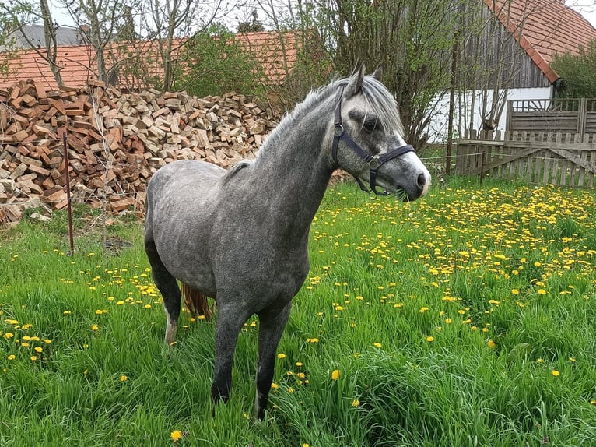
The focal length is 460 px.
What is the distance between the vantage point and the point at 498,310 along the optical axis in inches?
145

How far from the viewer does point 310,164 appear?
7.55 ft

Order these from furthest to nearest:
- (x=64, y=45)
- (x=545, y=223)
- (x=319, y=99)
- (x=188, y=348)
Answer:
(x=64, y=45) > (x=545, y=223) > (x=188, y=348) > (x=319, y=99)

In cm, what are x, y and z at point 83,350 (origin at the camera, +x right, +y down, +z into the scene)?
(-150, 89, 323)

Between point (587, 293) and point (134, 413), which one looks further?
point (587, 293)

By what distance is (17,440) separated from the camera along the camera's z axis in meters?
2.29

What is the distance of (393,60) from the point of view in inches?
421

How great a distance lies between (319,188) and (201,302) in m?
1.85

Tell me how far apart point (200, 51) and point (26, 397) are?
35.7 feet

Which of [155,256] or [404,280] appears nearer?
[155,256]

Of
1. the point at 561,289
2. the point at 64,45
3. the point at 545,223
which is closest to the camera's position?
the point at 561,289

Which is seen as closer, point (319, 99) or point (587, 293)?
point (319, 99)

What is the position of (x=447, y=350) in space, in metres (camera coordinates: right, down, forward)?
(0.97, 0.82, 3.01)

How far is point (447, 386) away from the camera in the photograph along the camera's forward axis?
2.49m

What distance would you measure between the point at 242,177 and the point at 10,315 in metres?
2.41

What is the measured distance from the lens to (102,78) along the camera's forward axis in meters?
10.8

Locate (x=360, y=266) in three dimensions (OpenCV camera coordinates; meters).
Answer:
(0.64, 0.44, 4.71)

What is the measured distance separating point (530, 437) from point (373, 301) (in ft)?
5.79

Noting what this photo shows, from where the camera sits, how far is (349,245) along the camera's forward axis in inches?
222

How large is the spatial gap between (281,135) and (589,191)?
8608 mm

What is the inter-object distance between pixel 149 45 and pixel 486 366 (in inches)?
483

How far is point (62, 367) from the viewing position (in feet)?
9.88

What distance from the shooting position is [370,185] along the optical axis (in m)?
2.14
